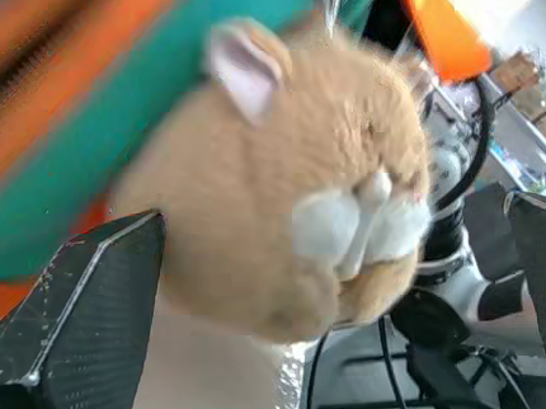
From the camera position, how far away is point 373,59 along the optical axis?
107 mm

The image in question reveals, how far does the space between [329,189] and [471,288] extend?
0.319 meters

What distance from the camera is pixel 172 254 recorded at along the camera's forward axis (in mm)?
102

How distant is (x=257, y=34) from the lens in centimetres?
9.9

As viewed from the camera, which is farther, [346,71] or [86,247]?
[346,71]

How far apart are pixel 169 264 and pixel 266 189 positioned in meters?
0.025

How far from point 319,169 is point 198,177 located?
0.024 metres

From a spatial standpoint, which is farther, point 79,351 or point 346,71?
point 346,71

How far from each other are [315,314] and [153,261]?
3.7 centimetres

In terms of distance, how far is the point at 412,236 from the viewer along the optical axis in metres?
0.118

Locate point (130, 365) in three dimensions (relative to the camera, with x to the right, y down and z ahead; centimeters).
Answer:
(-2.3, 2.6, 8.3)

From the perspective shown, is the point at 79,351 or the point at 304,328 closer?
the point at 79,351

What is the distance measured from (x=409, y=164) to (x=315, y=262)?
1.22 inches

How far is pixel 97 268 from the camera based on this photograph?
7.2 cm

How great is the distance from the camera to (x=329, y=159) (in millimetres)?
99

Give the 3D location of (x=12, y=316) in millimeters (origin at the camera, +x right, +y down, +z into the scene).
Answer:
(-33, 14, 64)

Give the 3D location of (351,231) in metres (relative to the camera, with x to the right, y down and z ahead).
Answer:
(0.016, 0.006, 0.103)

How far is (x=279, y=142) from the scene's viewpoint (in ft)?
0.324

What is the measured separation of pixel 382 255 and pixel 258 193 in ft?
0.117

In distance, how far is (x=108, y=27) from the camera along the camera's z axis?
0.089 m

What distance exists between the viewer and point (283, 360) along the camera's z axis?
406mm
